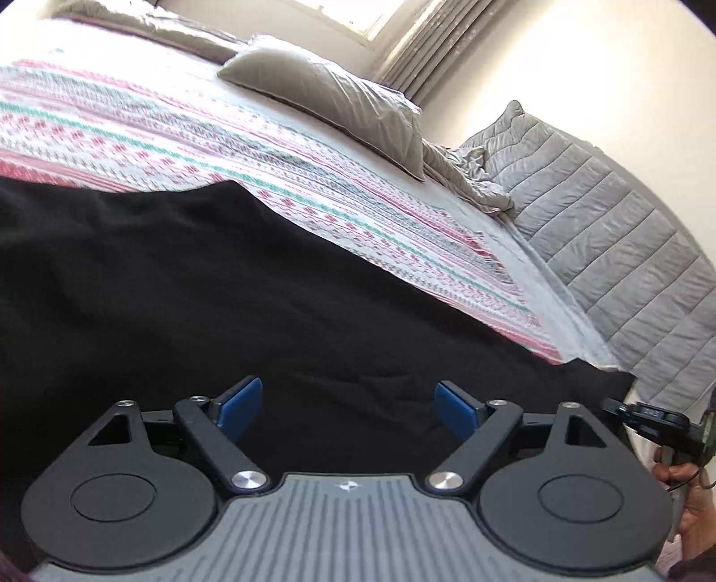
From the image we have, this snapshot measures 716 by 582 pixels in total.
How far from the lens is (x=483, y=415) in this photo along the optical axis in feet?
0.313

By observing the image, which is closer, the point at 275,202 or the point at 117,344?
the point at 117,344

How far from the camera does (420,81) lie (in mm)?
2240

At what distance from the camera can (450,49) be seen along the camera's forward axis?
2.047m

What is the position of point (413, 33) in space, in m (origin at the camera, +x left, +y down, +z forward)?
(-0.503, -2.131, 1.956)

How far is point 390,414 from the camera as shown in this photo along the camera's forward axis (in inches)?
7.93

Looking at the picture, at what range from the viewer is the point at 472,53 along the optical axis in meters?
2.045

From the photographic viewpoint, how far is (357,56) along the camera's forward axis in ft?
6.875

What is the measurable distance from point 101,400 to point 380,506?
0.121m

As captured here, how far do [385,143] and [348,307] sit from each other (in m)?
0.701

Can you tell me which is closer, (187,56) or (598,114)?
(187,56)

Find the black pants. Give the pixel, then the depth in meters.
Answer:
[188, 286], 0.173 meters

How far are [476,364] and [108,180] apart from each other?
36.6cm

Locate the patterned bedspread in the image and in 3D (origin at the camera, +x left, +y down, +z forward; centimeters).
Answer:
[286,178], at (7.4, -14.6, 36.6)

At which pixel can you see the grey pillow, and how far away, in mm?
(339,96), 721 mm

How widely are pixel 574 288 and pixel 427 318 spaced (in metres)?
1.107

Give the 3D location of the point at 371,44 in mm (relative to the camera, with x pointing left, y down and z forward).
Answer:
(-175, -2052, 2050)

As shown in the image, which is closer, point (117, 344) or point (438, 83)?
point (117, 344)

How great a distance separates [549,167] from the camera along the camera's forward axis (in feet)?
4.144

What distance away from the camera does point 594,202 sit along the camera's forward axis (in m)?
1.056
